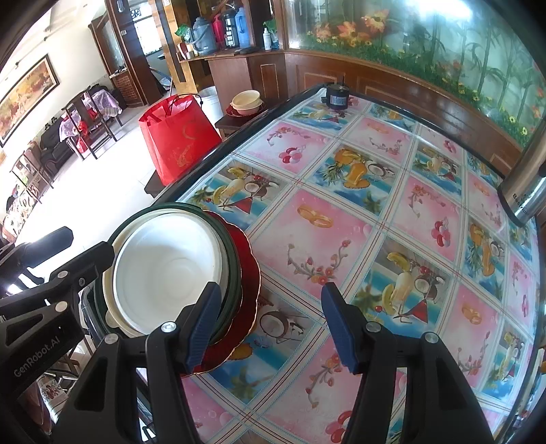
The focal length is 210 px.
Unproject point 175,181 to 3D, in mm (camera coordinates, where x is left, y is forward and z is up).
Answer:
(173, 346, 89)

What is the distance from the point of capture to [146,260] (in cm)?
21.6

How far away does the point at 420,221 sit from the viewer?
26.4 centimetres

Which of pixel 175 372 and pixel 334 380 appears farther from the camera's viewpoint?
pixel 334 380

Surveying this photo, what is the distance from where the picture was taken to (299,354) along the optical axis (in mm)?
200

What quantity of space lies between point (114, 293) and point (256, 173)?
0.906 ft

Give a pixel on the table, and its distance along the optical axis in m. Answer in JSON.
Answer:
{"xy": [341, 222], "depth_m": 0.278}

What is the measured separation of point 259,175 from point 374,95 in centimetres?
108.6

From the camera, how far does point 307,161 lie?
346 millimetres

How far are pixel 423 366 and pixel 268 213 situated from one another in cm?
26.8

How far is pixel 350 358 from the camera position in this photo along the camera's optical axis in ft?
0.214

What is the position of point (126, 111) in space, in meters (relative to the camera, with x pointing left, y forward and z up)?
(2.725, 2.757, 2.252)

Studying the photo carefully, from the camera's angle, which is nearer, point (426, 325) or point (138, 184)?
point (426, 325)

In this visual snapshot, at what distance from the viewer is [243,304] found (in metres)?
0.189

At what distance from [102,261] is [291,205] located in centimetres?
24.8

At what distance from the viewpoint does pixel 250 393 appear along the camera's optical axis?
180mm

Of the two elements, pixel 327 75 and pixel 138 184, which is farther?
pixel 138 184

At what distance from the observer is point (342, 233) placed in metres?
0.269
